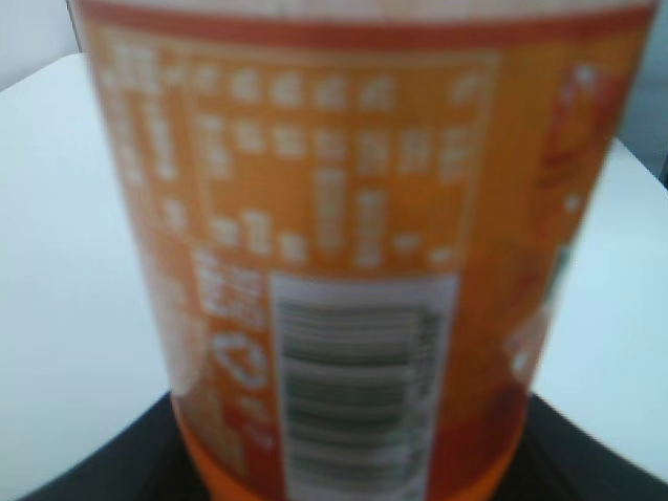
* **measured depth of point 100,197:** 0.328 m.
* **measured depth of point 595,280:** 0.256 m.
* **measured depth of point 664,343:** 0.225 m.
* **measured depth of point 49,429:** 0.196 m.
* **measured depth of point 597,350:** 0.220 m.
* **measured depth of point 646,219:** 0.300 m.
